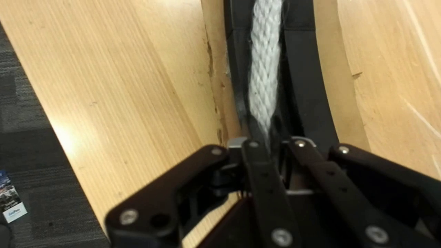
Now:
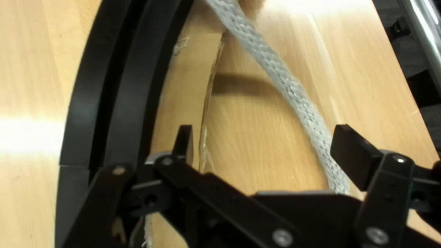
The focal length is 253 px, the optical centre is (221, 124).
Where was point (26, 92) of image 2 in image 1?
[73, 22]
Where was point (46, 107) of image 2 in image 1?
[105, 36]
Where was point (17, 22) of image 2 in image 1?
out of view
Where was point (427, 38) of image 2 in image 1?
out of view
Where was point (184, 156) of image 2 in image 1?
on the gripper
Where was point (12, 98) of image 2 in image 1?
[54, 30]
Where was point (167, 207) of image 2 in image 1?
on the gripper
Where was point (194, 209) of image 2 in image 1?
on the gripper
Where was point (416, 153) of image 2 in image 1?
out of view
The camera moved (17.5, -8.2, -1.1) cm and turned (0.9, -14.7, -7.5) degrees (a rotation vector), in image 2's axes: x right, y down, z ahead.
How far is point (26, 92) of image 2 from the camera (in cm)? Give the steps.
Same point in image 1: (73, 22)
Lens distortion: small
Without the rotation = (73, 22) rotated by (-0.9, 14.7, 7.5) degrees = (163, 24)
Parallax in x = 163 - 26 = 137 px
Pixels from centre = 163 - 221 = -58 px
Depth = (focal length * move right - pixels from centre * move ahead) / parallax = (253 * 17.5 - (-58) * (-1.1)) / 137 = (4427.5 - 63.8) / 137 = 4363.7 / 137 = 31.9 cm
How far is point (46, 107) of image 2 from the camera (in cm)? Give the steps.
Same point in image 1: (105, 36)
Lens distortion: small
Without the rotation = (105, 36) rotated by (-0.9, 14.7, 7.5) degrees = (188, 37)
Parallax in x = 188 - 46 = 142 px
Pixels from centre = 188 - 221 = -33 px
Depth = (focal length * move right - pixels from centre * move ahead) / parallax = (253 * 17.5 - (-33) * (-1.1)) / 142 = (4427.5 - 36.3) / 142 = 4391.2 / 142 = 30.9 cm
